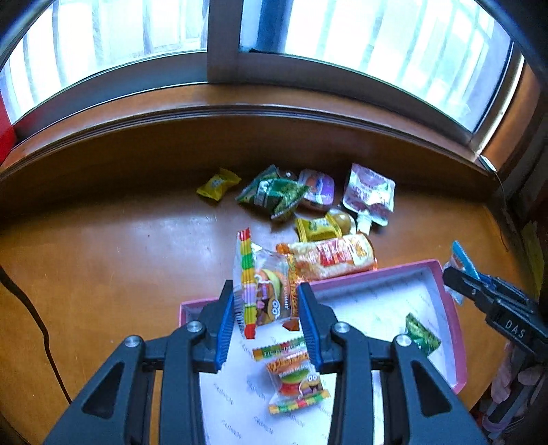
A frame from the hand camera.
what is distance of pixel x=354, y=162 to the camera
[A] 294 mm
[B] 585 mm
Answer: [A] 294 mm
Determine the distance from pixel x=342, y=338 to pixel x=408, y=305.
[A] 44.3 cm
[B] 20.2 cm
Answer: [B] 20.2 cm
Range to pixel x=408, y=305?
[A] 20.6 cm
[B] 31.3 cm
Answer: [A] 20.6 cm
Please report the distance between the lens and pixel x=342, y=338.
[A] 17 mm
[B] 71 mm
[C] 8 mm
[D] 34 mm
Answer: [B] 71 mm
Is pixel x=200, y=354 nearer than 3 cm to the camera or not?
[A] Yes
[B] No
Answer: [B] No
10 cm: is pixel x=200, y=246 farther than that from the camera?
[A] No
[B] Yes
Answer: [B] Yes
